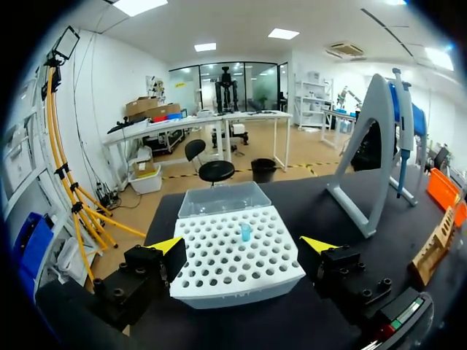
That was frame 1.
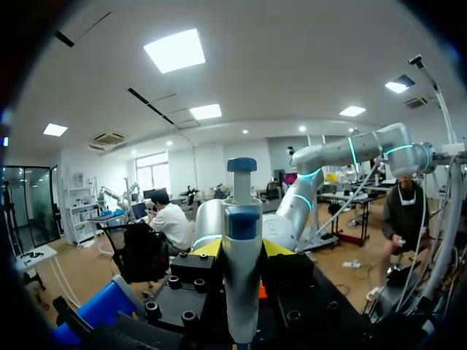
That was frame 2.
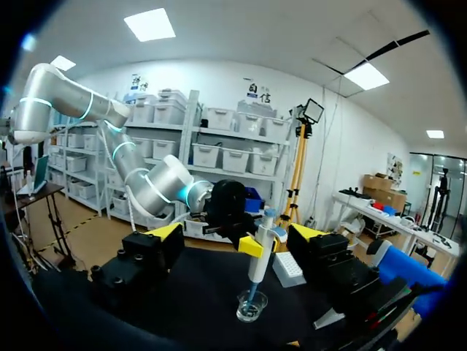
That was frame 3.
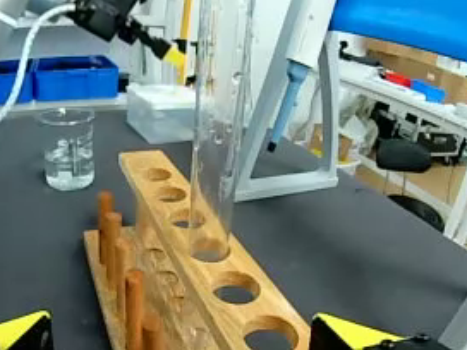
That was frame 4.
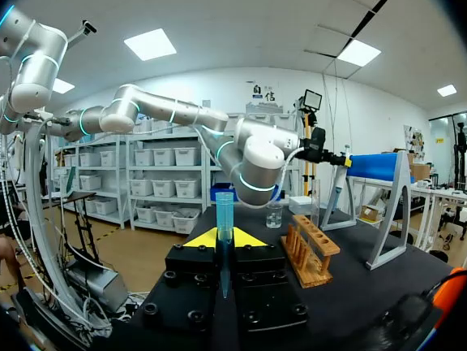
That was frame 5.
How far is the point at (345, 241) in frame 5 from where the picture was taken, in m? about 0.43 m
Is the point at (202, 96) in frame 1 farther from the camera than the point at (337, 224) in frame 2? yes
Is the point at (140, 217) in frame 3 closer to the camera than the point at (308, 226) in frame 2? yes
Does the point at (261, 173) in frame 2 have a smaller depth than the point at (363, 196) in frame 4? no
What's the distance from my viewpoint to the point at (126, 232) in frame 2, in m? about 0.93 m
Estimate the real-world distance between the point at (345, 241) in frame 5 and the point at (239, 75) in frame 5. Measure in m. about 2.80 m
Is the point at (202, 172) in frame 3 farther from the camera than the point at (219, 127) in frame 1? yes
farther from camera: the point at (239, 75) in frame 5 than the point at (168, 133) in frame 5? yes
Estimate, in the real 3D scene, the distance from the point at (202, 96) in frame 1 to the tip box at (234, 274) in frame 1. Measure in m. about 5.83 m
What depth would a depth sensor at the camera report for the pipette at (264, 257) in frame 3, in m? about 0.21 m
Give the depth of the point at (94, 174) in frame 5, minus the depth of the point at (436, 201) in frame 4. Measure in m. 0.56 m
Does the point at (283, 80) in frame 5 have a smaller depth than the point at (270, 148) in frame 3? no
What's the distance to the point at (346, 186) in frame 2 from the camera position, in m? about 3.62 m
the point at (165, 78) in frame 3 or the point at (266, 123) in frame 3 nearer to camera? the point at (266, 123) in frame 3
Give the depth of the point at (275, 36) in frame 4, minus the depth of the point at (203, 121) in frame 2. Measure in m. -0.79 m
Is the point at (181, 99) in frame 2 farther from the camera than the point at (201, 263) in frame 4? yes
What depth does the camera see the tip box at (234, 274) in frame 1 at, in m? about 0.12 m
